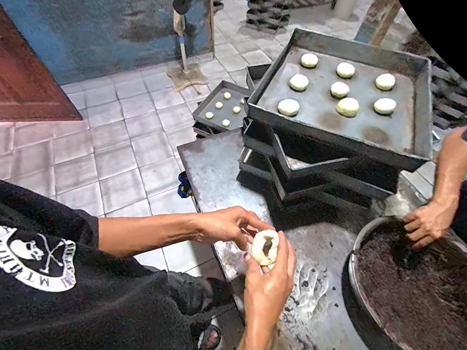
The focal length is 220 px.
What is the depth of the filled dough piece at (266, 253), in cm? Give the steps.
Opposite edges: (264, 230), (264, 266)
True span ≈ 7.6 cm
Span in the image = 266 - 230 = 36 px
Depth = focal length × true span / span in the image = 220 × 7.6 / 36 = 46.4 cm
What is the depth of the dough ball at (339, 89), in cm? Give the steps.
Opposite edges: (330, 90), (349, 90)
True span ≈ 6.0 cm
Span in the image = 349 - 330 = 19 px
Depth = focal length × true span / span in the image = 220 × 6.0 / 19 = 69.5 cm
